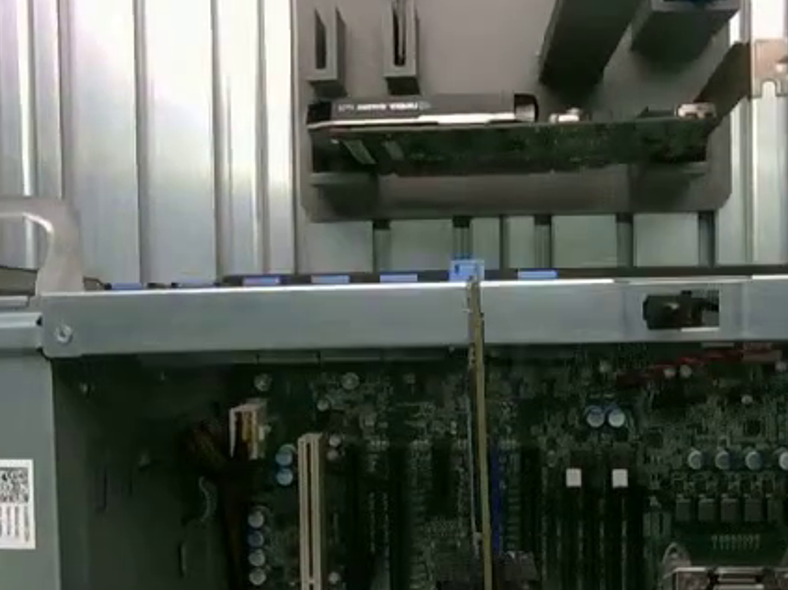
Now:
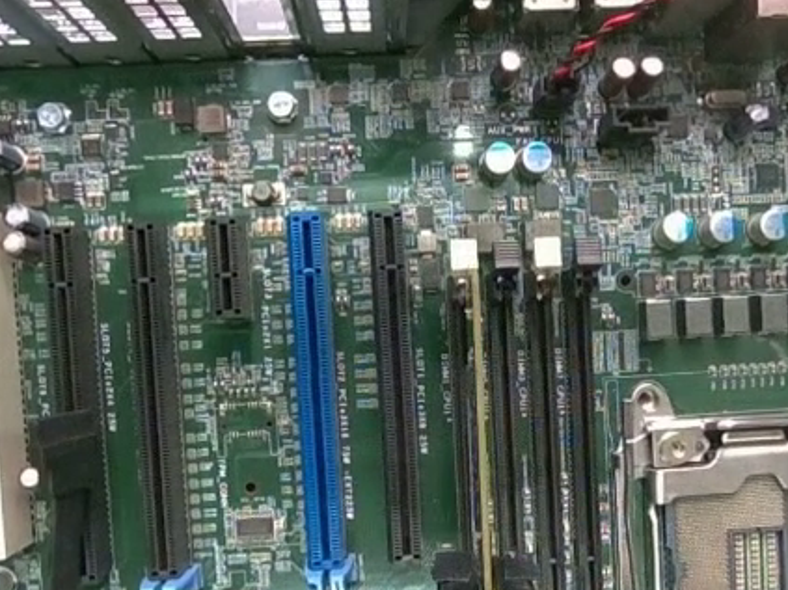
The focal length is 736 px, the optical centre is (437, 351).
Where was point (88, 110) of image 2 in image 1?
[368, 378]
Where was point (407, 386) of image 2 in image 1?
[536, 536]
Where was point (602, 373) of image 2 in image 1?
[649, 536]
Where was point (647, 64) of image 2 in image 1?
[682, 369]
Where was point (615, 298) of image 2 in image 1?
[659, 493]
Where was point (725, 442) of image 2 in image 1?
[719, 581]
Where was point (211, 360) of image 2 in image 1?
[428, 517]
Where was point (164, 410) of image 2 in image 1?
[404, 543]
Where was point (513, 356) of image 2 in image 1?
[597, 523]
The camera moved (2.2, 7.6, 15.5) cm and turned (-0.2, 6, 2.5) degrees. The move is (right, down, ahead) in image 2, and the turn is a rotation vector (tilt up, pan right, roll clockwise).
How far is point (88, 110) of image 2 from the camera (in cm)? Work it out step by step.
In image 1: (368, 378)
Lens distortion: small
Corrected for the turn = (368, 378) rotated by (0.2, -6, -2.5) degrees = (290, 381)
Shift in y = 381 - 110 = 271 px
Pixels from centre = 381 - 351 = 30 px
Depth = (focal length × move down - pixels from centre × move ahead) / shift = (736 × 7.6 - 30 × 15.5) / 271 = (5593.6 - 465) / 271 = 5128.6 / 271 = 18.9 cm
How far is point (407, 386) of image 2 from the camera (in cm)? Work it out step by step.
In image 1: (536, 536)
Lens distortion: small
Corrected for the turn = (536, 536) rotated by (0.2, -6, -2.5) degrees = (466, 529)
Shift in y = 529 - 386 = 143 px
Pixels from centre = 529 - 351 = 178 px
Depth = (focal length × move down - pixels from centre × move ahead) / shift = (736 × 7.6 - 178 × 15.5) / 143 = (5593.6 - 2759) / 143 = 2834.6 / 143 = 19.8 cm
